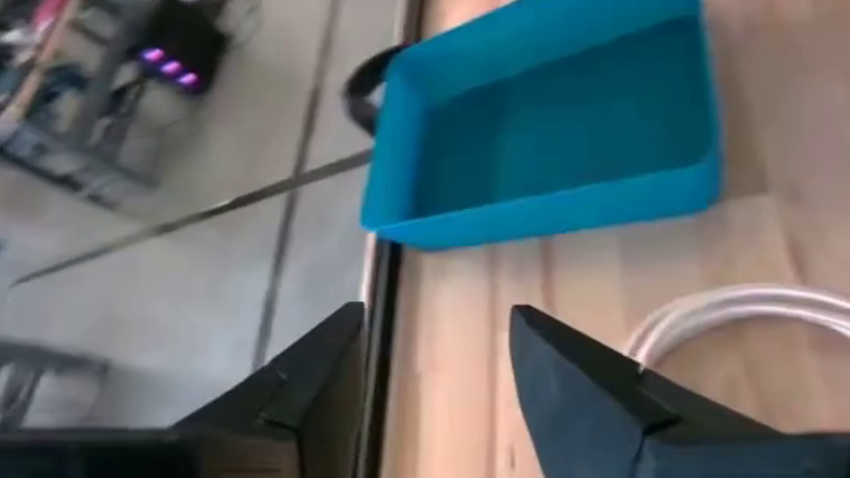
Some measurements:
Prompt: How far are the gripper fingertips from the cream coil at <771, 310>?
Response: 25.1 centimeters

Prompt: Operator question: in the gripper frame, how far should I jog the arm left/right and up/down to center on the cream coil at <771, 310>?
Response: 19.1 centimeters right; 7.1 centimeters down

